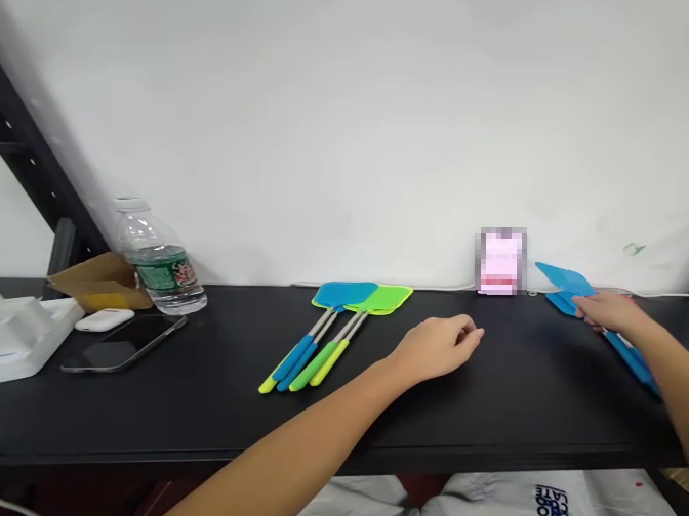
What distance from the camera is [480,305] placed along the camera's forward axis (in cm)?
55.3

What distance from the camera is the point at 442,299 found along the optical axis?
581mm

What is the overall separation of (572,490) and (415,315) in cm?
38.0

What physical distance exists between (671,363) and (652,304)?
1.284 ft

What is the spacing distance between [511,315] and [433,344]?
25.4 cm

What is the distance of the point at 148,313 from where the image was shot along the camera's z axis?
62.1 centimetres

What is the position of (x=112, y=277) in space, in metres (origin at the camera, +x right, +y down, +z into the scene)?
(-0.348, 0.046, 0.648)

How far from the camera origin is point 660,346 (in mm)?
260

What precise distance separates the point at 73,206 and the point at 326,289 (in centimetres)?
41.4

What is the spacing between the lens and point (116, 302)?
24.31 inches

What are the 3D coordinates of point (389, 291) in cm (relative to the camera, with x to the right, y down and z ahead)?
(8.1, 8.0, 59.2)

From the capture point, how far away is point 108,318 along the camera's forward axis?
589mm

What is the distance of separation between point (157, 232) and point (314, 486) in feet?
1.53

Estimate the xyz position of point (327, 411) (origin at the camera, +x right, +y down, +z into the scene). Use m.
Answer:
(-0.014, 0.172, 0.279)

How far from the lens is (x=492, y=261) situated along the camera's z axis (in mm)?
529

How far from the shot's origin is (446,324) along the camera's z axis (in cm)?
35.3

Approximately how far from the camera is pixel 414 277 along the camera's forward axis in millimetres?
607

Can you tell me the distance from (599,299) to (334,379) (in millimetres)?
379
